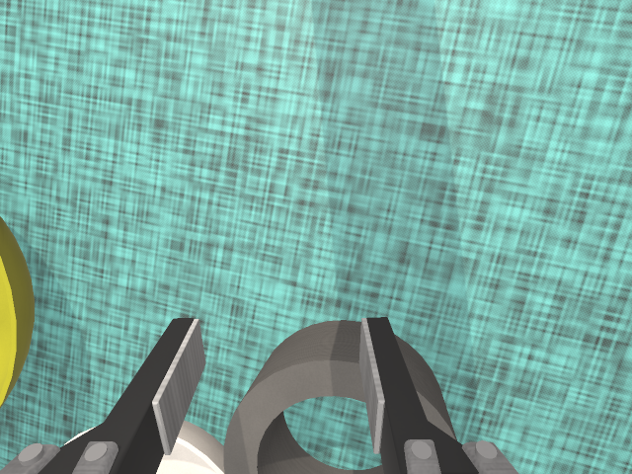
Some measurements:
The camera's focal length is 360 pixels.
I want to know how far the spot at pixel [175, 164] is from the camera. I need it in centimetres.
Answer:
20.5 centimetres
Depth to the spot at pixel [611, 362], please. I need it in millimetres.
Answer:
182 millimetres
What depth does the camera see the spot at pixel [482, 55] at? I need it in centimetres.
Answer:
17.3 centimetres
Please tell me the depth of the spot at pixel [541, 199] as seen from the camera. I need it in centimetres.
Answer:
17.7 centimetres
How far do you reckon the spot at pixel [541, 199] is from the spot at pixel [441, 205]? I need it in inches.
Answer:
1.8 inches
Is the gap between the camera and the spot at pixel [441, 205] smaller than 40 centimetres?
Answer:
yes
